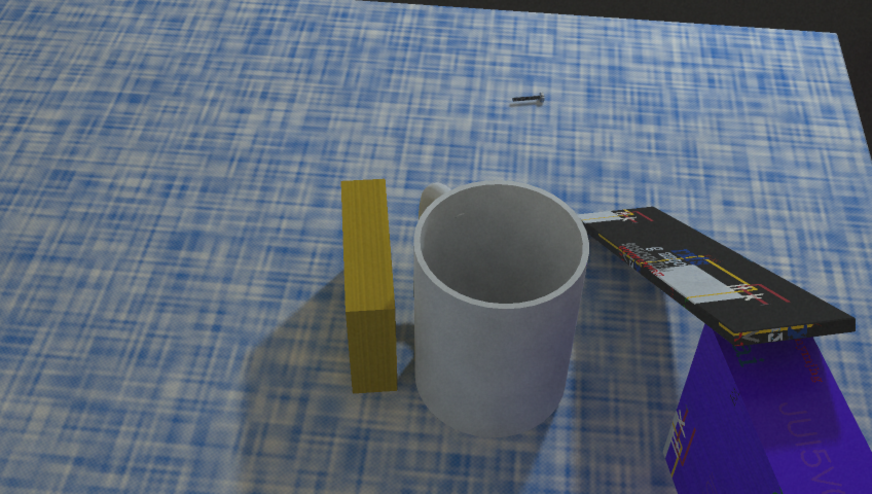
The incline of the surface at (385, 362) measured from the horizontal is 90 degrees.
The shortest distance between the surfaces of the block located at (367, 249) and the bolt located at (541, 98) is 17.2 cm.
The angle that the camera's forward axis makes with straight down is 43 degrees.
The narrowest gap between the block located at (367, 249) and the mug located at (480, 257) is 1.0 cm.
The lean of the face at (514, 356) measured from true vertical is 0 degrees.
